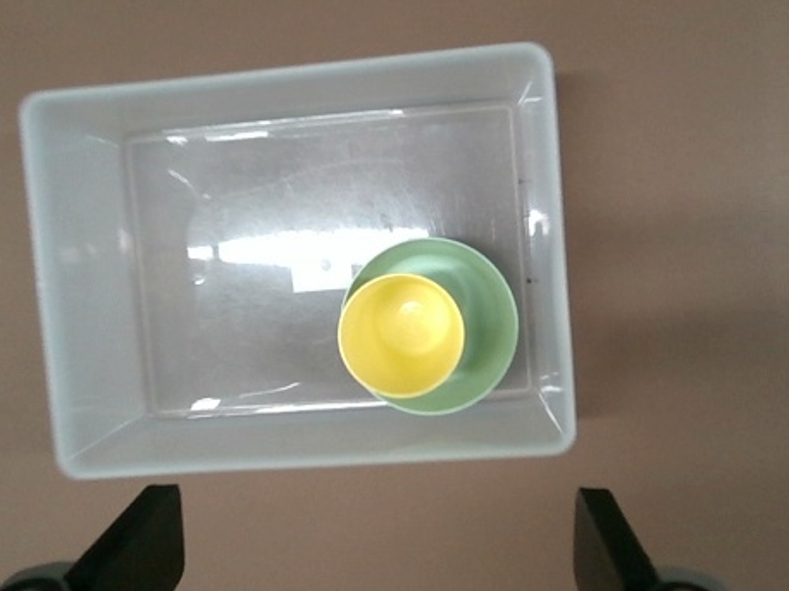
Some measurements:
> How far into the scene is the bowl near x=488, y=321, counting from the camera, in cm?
Approximately 44.5 cm
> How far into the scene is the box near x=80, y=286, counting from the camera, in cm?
Approximately 45.0 cm
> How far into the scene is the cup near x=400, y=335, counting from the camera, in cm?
Approximately 42.3 cm
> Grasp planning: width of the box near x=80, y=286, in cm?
Approximately 32.6 cm
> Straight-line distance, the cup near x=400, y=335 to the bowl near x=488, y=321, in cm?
Approximately 6.2 cm
